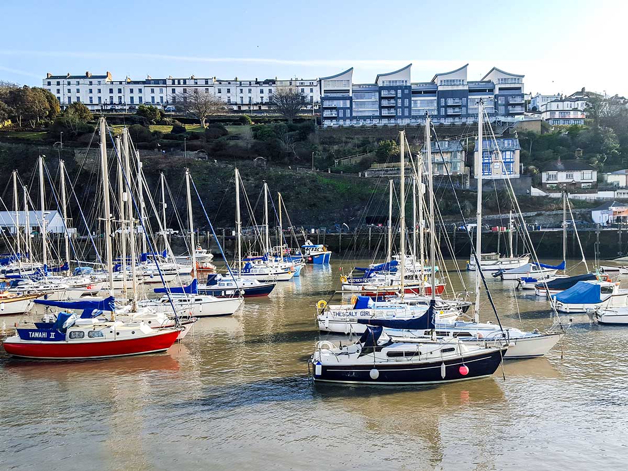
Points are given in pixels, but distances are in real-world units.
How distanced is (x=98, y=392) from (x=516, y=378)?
43.8ft

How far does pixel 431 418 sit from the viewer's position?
50.8 ft

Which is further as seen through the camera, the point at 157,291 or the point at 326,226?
the point at 326,226

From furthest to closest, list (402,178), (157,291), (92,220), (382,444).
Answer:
(92,220) > (157,291) > (402,178) > (382,444)

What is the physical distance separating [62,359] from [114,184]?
5766cm

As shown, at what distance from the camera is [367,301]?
24641 mm

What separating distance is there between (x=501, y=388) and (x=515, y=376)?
1.33m

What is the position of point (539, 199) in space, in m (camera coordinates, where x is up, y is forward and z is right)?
(4.39, 69.38, 27.19)

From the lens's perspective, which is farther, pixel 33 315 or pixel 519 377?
pixel 33 315

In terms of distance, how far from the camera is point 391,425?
15.1 meters

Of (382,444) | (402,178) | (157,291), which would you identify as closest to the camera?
(382,444)

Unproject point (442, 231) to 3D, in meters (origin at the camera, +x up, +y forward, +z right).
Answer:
(0.41, 60.59, 13.54)

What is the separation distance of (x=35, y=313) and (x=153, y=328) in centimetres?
1188

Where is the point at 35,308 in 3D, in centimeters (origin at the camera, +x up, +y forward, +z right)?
(-406, 3197, -1547)

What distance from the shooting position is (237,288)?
102ft

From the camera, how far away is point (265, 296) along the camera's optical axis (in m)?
36.9

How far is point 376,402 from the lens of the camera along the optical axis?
16.6 metres

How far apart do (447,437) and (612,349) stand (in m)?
11.4

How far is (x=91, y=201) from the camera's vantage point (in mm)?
73562

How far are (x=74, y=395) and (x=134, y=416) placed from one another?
298 cm

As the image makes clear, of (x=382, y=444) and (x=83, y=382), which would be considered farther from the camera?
(x=83, y=382)

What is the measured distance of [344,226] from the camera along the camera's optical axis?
225 feet

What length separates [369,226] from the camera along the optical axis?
64.8m
